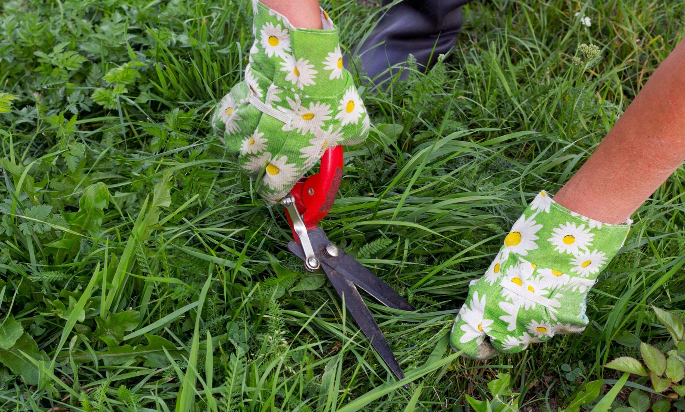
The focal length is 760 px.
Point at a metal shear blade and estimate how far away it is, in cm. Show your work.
Location: (351, 295)
Edges: (311, 230), (403, 377)
Apparent size = sqrt((403 - 311)^2 + (377 - 230)^2) = 173 px
Actual size: about 16.8 cm
Distance from the camera = focal length * actual size / apparent size = 760 * 16.8 / 173 = 73.8 cm
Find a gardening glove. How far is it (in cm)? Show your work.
Location: (536, 281)
Edges: (464, 353), (595, 221)
Apparent size = sqrt((595 - 464)^2 + (353 - 221)^2) = 186 px
Actual size: about 16.8 cm
Distance from the camera = focal length * actual size / apparent size = 760 * 16.8 / 186 = 68.6 cm
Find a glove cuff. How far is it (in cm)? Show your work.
Location: (563, 240)
Edges: (511, 230), (618, 249)
Apparent size = sqrt((618 - 511)^2 + (249 - 230)^2) = 109 px
Actual size: about 9.6 cm
Distance from the camera = focal length * actual size / apparent size = 760 * 9.6 / 109 = 66.9 cm
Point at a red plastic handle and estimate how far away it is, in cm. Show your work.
Location: (318, 189)
Edges: (295, 240), (341, 146)
Apparent size = sqrt((341 - 295)^2 + (240 - 146)^2) = 105 px
Actual size: about 10.0 cm
Distance from the camera = focal length * actual size / apparent size = 760 * 10.0 / 105 = 72.4 cm
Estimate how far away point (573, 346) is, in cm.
73.3
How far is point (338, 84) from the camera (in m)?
0.657
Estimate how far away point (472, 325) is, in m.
0.703
